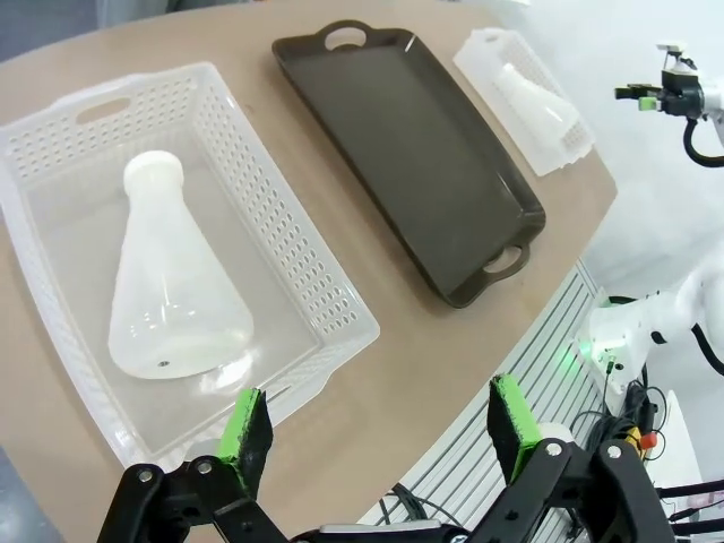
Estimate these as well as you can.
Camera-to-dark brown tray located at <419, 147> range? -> 52.4 centimetres.
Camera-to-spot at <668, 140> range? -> 108.7 centimetres.
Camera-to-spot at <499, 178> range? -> 59.5 centimetres.
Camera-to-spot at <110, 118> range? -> 28.7 centimetres.
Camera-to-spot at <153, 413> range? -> 28.2 centimetres.
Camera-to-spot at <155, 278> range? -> 23.5 centimetres.
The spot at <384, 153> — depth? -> 48.8 centimetres.
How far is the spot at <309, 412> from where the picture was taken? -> 34.7 centimetres.
